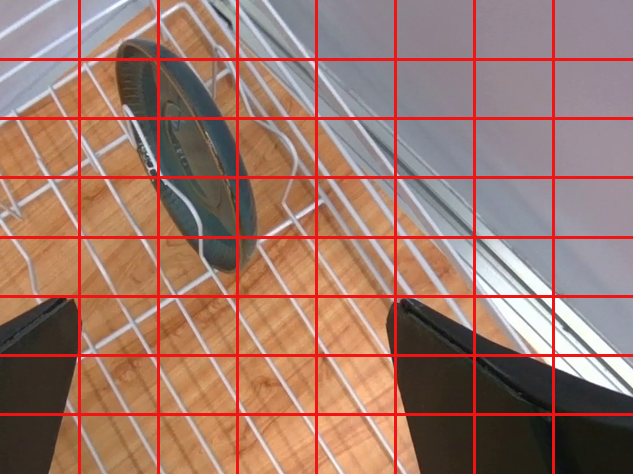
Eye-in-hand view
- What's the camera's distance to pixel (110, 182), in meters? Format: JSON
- {"value_m": 0.369}
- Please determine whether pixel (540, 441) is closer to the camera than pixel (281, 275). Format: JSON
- {"value": true}
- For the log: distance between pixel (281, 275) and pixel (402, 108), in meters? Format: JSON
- {"value_m": 0.131}
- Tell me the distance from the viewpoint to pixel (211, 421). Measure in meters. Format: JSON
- {"value_m": 0.345}
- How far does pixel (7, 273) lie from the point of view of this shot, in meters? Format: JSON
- {"value_m": 0.356}
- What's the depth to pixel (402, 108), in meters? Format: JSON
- {"value_m": 0.367}
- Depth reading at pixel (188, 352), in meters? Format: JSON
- {"value_m": 0.353}
